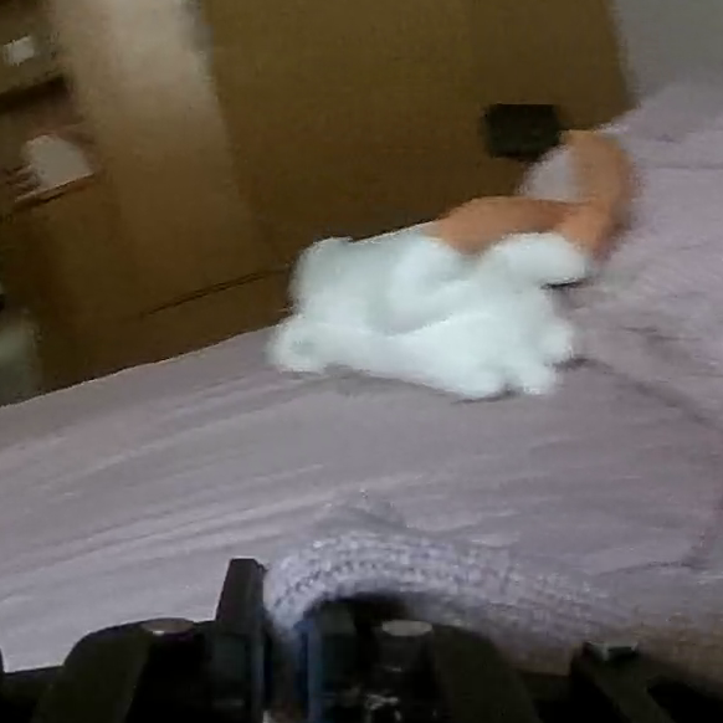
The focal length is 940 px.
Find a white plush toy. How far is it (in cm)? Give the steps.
Position in the image: (449, 308)
Opposite edges: (433, 224), (504, 392)
Apparent span = √((504 - 433)² + (392 - 224)²) = 182 px
Actual span ≈ 19.0 cm
Depth = focal length · actual span / apparent span = 940 · 19.0 / 182 = 98.1 cm
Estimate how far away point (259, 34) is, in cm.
259.5
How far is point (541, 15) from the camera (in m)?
2.58
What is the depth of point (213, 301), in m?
2.78
